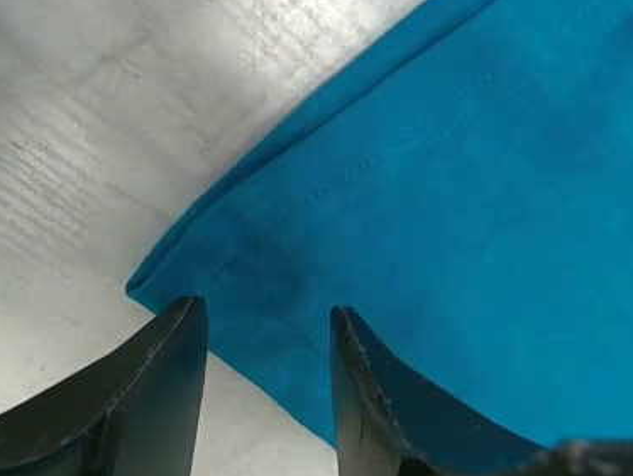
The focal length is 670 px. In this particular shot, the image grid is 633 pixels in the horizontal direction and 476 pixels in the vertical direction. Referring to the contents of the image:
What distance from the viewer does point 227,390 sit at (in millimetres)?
170

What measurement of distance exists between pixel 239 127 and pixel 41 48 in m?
0.044

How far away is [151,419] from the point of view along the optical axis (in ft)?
0.323

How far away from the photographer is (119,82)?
0.452 ft

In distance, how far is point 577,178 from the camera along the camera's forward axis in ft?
0.546

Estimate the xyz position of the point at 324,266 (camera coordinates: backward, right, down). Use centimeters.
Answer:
(-16.2, 0.2, 0.7)

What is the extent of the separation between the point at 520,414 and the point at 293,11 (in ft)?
0.415

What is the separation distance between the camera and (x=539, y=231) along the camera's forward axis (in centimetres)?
17.0

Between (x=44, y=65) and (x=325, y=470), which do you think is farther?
(x=325, y=470)

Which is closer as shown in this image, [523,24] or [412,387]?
[412,387]

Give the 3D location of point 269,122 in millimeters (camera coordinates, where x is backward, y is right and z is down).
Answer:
(-147, -10, -25)

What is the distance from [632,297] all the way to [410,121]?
8.2 cm

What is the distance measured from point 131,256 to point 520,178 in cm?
9.5

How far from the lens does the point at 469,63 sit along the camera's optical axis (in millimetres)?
150

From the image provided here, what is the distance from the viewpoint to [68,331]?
156mm

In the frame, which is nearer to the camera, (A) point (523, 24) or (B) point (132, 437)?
(B) point (132, 437)

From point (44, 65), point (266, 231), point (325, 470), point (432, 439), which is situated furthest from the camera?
point (325, 470)

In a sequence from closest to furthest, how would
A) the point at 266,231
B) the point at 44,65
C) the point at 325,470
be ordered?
the point at 44,65, the point at 266,231, the point at 325,470

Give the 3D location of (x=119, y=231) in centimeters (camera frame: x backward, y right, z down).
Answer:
(-14.9, -4.5, -0.2)

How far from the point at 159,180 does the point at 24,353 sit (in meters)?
0.054

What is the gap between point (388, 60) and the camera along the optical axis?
147mm

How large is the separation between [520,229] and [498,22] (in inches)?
2.01

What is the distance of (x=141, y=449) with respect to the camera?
9.2cm
